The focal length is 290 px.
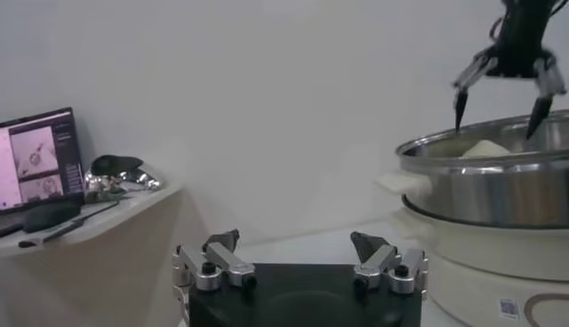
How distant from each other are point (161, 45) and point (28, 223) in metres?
0.476

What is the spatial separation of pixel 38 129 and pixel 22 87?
0.415 feet

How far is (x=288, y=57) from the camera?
2.320 ft

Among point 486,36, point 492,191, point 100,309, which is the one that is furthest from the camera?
point 100,309

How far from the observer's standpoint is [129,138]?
0.766m

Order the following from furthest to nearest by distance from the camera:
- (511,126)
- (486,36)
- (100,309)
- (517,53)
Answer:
1. (100,309)
2. (486,36)
3. (511,126)
4. (517,53)

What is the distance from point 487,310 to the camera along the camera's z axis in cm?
31.5

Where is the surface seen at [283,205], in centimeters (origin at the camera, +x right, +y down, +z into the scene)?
(-0.7, 10.6, 76.3)

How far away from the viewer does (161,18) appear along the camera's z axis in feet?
2.347

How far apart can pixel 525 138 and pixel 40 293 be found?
125.9 centimetres

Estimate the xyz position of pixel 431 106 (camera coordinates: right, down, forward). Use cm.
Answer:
(35.0, -14.1, 69.8)

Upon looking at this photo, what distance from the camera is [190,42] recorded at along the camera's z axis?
71.9 centimetres

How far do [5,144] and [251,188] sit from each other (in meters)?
0.657

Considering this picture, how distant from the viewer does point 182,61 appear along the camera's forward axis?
72.7cm

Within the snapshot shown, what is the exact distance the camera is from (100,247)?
82.4 centimetres

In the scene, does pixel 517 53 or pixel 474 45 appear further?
pixel 474 45

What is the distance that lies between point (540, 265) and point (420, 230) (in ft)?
0.372

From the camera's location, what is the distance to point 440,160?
0.316 metres

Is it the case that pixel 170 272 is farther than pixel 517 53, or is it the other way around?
pixel 170 272

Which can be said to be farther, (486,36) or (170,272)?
(170,272)

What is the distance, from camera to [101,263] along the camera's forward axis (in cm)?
83.3

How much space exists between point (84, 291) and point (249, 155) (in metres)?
0.646

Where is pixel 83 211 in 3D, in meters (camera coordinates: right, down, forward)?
(-0.418, 0.097, 0.598)
